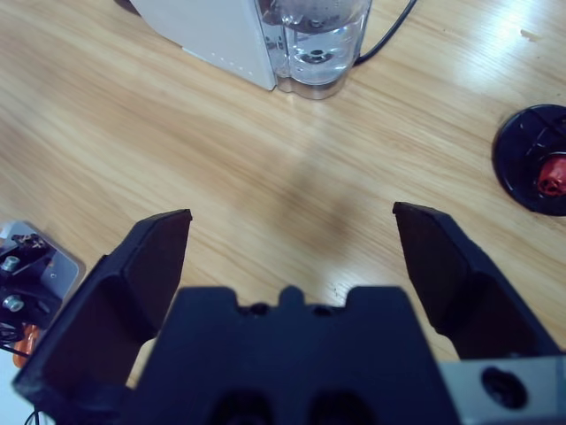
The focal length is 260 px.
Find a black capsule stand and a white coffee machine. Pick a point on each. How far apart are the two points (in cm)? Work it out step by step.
Black capsule stand: pixel (531, 159), depth ~ 24.2 cm
White coffee machine: pixel (220, 27), depth ~ 22.7 cm
Difference across the image ~ 30.7 cm
Depth difference = 24.2 - 22.7 = 1.5 cm
Distance = sqrt(difference across the image**2 + depth difference**2) = sqrt(30.7**2 + 1.5**2) = 30.7 cm
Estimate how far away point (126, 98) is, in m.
0.309
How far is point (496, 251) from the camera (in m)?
0.247
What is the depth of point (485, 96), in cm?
26.5
